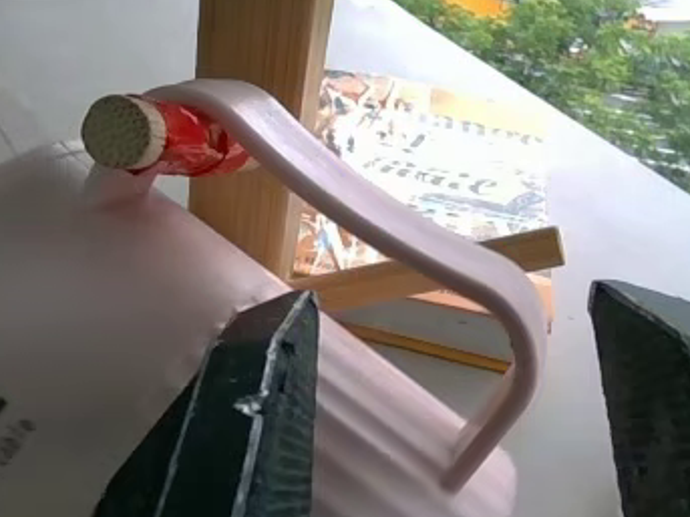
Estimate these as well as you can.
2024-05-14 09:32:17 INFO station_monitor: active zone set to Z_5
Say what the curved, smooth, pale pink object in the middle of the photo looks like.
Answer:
It looks like a curved plastic handle.
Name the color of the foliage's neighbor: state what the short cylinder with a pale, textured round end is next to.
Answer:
The upright wooden post
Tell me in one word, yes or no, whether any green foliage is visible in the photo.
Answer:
Yes
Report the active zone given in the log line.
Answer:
Z_5
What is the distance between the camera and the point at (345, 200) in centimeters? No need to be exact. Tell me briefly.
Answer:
Depth: 12cm.
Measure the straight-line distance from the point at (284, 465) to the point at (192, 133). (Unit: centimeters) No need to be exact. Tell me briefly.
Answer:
About 7cm apart.
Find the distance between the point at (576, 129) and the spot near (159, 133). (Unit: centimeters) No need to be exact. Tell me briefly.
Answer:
Around 48cm.
